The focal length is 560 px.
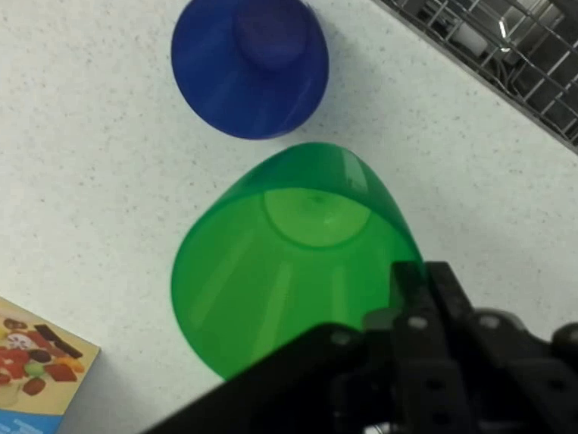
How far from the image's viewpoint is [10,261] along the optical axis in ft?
1.49

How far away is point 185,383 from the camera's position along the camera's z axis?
0.51 metres

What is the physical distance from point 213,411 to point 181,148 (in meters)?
0.31

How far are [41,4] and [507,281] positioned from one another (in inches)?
14.44

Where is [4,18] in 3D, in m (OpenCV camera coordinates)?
(-0.176, -0.123, 0.356)

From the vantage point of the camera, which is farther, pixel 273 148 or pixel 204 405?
pixel 273 148

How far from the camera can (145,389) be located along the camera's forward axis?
1.691 ft

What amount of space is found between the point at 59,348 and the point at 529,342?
43.5 cm

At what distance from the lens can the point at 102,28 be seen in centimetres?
35.1

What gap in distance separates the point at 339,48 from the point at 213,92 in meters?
0.09

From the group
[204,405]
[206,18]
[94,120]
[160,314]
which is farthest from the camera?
[160,314]

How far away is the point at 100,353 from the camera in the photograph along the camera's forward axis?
0.50 metres

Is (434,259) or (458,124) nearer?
(458,124)

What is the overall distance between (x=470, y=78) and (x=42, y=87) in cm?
27.6

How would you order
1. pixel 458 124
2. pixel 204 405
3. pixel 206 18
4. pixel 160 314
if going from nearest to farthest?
pixel 204 405 → pixel 206 18 → pixel 458 124 → pixel 160 314

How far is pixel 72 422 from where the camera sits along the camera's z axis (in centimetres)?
55.2

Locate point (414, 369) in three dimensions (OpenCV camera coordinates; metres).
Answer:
(0.023, 0.028, 0.101)

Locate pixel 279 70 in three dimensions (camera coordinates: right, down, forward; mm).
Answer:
(-6, -90, 347)

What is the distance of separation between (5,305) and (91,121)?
0.629ft

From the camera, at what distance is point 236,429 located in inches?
3.65

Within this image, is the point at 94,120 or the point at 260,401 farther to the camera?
the point at 94,120

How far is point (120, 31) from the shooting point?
35.1 centimetres

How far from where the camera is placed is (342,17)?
33.1 cm
